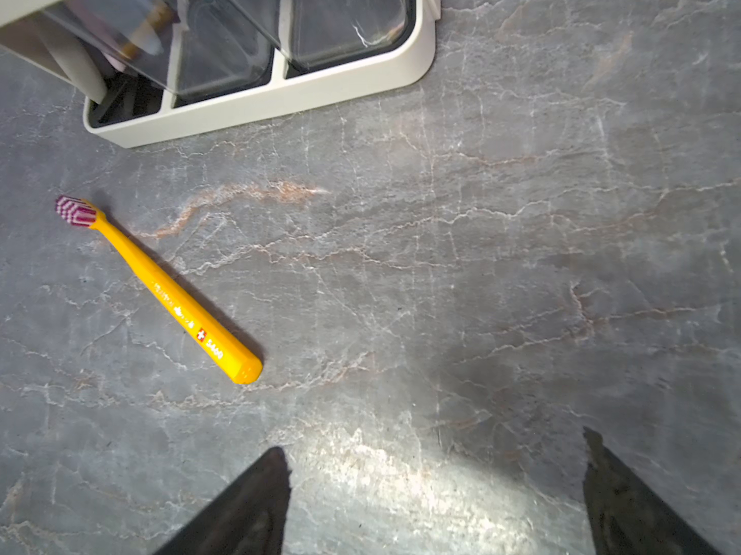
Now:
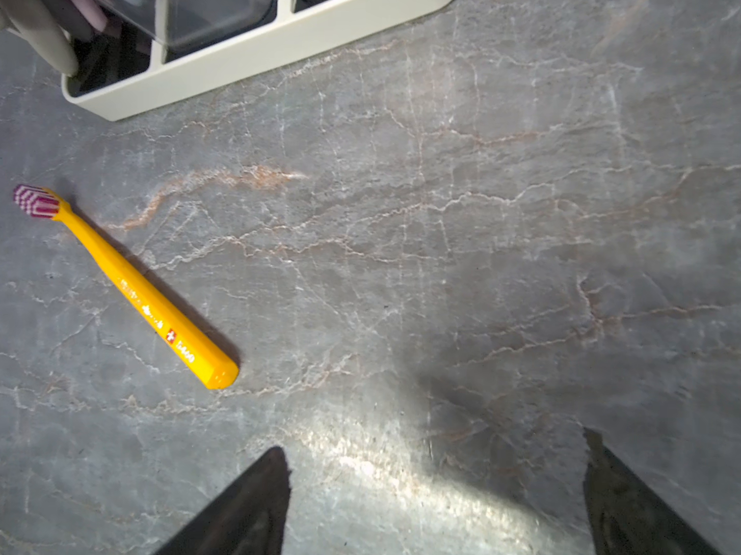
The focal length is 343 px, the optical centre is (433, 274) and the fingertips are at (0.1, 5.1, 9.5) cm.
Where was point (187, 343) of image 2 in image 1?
[216, 341]
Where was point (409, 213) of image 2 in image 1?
[421, 225]
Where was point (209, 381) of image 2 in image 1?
[236, 376]
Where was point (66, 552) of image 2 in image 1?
[91, 540]
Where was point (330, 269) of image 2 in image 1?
[349, 275]
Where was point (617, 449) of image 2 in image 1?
[607, 435]
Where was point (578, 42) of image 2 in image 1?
[570, 79]
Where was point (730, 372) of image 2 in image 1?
[703, 366]
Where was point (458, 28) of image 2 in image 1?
[466, 64]
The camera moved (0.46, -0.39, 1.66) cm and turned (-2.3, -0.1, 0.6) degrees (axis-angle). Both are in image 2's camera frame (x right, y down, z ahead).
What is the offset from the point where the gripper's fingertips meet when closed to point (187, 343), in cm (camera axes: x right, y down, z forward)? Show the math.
Same point in image 1: (216, 341)
Lens distortion: small
Corrected for the turn = (216, 341) rotated by (2.3, 0.1, -0.6) degrees = (219, 329)
Parallax in x = 219 - 187 = 32 px
Pixels from centre = 219 - 433 = -214 px
Depth = (focal length × move right - pixels from centre × move ahead) / parallax = (343 × 0.46 - (-214) × 1.66) / 32 = (157.78 - (-355.24)) / 32 = 513.02 / 32 = 16.0 cm
Right of the camera ≈ -11.5 cm
Down from the camera ≈ 3.0 cm
Offset = (right, down, depth) - fingertips = (-11.5, 3.0, 16.0) - (0.1, 5.1, 9.5) = (-11.6, -2.1, 6.5) cm
Would the fingertips close on that exact spot? no
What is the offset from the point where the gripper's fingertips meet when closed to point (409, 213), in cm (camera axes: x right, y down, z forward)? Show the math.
Same point in image 1: (421, 225)
Lens distortion: small
Corrected for the turn = (421, 225) rotated by (2.3, 0.1, -0.6) degrees = (421, 211)
Parallax in x = 421 - 409 = 12 px
Pixels from centre = 421 - 433 = -12 px
Depth = (focal length × move right - pixels from centre × move ahead) / parallax = (343 × 0.46 - (-12) × 1.66) / 12 = (157.78 - (-19.92)) / 12 = 177.7 / 12 = 14.8 cm
Right of the camera = (x - centre x) × depth / focal length = (409 - 433) × 14.8 / 343 = -1.0 cm
Down from the camera = (y - centre y) × depth / focal length = (213 - 274) × 14.8 / 343 = -2.6 cm
Offset = (right, down, depth) - fingertips = (-1.0, -2.6, 14.8) - (0.1, 5.1, 9.5) = (-1.1, -7.7, 5.3) cm
Would the fingertips close on that exact spot? no
